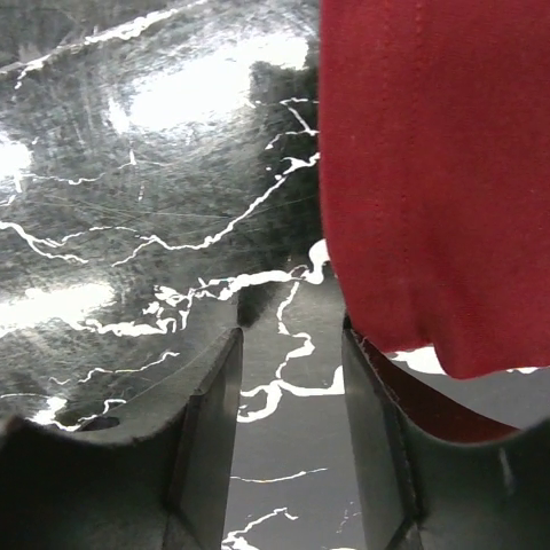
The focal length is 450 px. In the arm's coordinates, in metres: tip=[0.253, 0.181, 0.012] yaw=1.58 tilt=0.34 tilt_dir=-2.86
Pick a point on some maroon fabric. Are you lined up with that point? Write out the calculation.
Maroon fabric: pixel (490, 125)
Going straight down, the gripper lands at: (291, 328)
Error right in the picture ≈ 0.051 m
Error up in the picture ≈ 0.070 m
Picture right, in the arm's axes = (cos(yaw), sin(yaw)) = (cos(1.58), sin(1.58)) = (-0.009, 1.000)
Picture up, in the arm's axes = (-sin(yaw), cos(yaw)) = (-1.000, -0.009)
Move = error right × picture right + error up × picture up = 0.051 × (-0.009, 1.000) + 0.070 × (-1.000, -0.009) = (-0.070, 0.050) m
Goal = tip + move = (0.253, 0.181) + (-0.070, 0.050) = (0.183, 0.231) m
Distance to move = √((-0.070)² + 0.050²) = 0.086 m
Lined up (within 0.02 m)? 0.086 ≥ 0.02, so no
